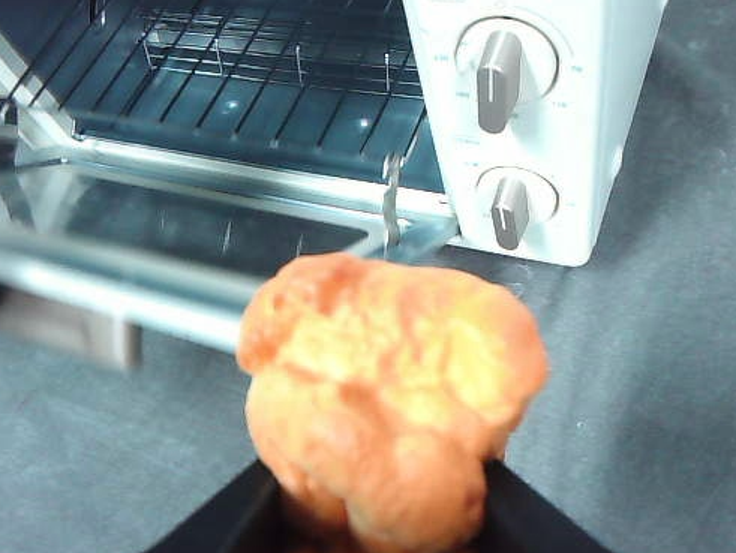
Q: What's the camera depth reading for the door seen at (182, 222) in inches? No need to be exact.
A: 18
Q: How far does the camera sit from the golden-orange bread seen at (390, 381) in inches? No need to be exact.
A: 4
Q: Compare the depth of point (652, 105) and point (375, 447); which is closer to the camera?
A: point (375, 447)
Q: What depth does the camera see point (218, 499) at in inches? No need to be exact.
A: 4
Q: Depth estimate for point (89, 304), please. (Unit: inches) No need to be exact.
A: 8
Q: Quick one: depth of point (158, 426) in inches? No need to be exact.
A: 15
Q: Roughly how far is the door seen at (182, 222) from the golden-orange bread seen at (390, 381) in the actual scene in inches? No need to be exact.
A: 15
